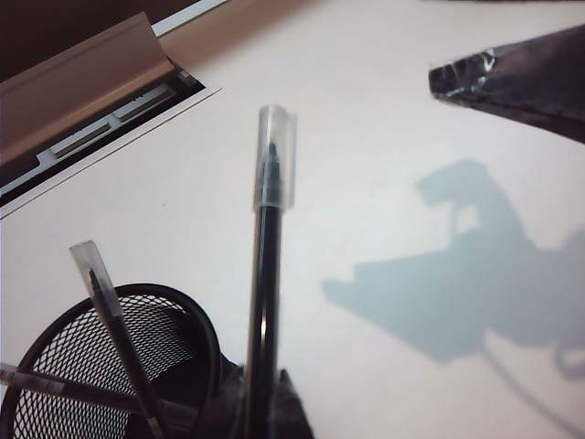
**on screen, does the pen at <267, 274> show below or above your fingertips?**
In the image, the pen at <267, 274> is above the fingertips.

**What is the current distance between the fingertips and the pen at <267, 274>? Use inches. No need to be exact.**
Looks like 1 inch.

